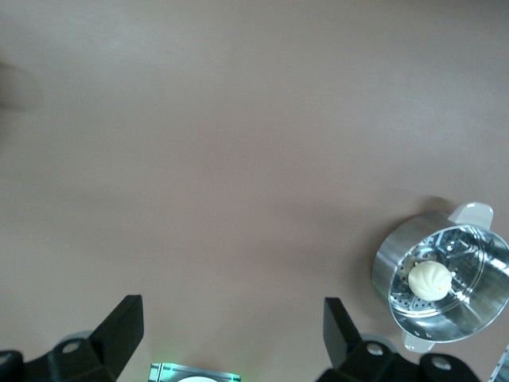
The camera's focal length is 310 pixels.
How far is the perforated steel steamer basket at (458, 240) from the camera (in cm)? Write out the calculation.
Actual size ≈ 25.2 cm
Edges: (419, 216), (471, 334)
Size in the image = √((471 - 419)² + (334 - 216)²) = 129 px
Depth = focal length · actual size / size in the image = 310 · 25.2 / 129 = 60.6 cm
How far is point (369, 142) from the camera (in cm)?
55.6
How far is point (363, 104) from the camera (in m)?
0.538
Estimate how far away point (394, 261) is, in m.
0.549
